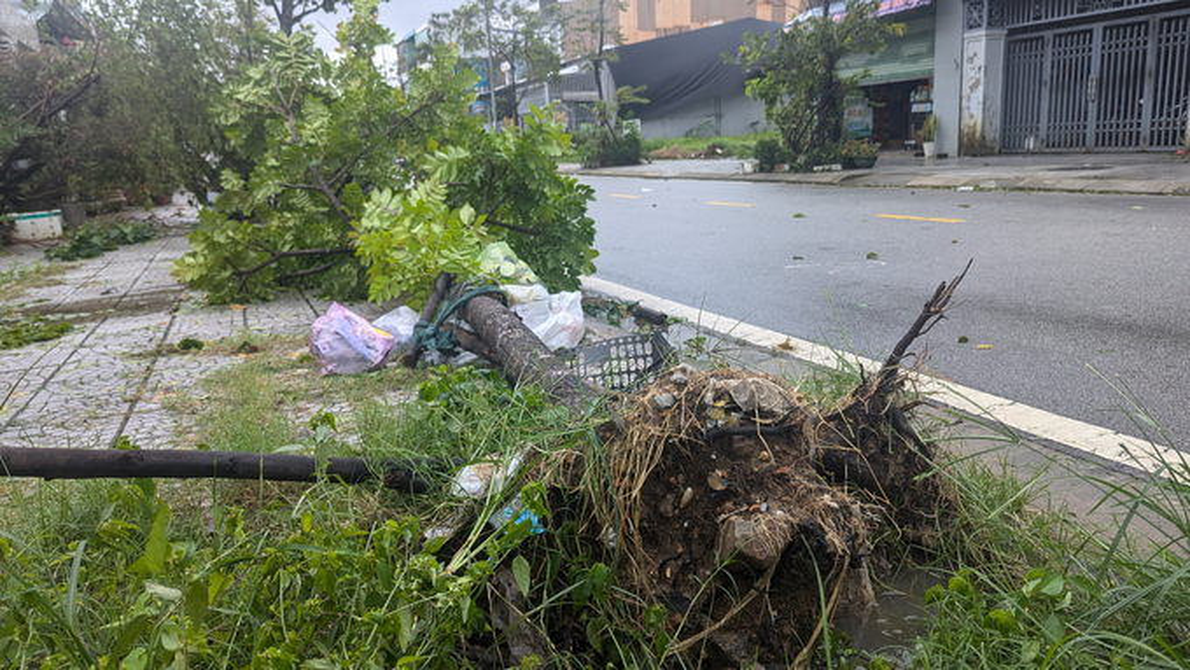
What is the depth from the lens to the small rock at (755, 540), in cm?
186.4
